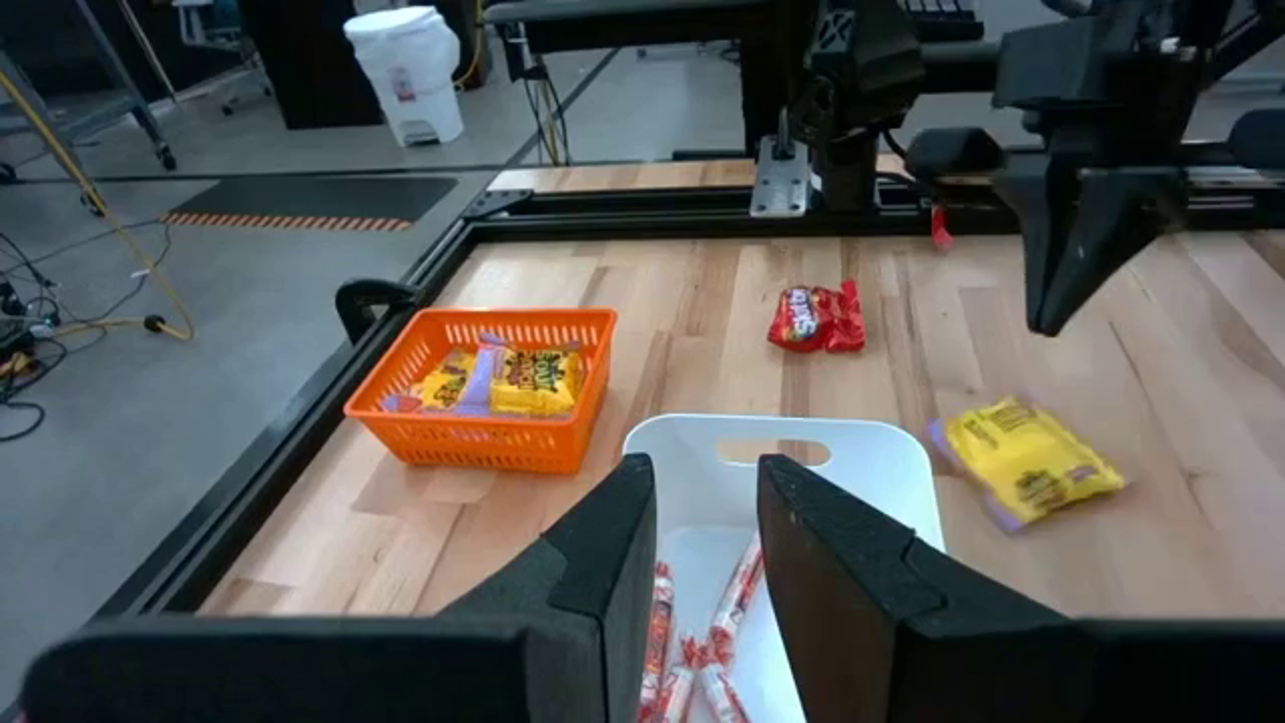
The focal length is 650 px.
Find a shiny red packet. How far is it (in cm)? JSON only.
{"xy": [818, 322], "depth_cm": 46.7}
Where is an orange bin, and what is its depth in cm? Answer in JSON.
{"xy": [537, 444], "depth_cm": 39.0}
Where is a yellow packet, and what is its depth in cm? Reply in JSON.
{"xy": [1037, 470], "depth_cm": 35.1}
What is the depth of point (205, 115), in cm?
435.6
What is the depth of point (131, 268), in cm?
273.7
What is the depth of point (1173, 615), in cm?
29.5
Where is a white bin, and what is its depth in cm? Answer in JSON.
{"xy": [404, 41], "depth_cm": 316.8}
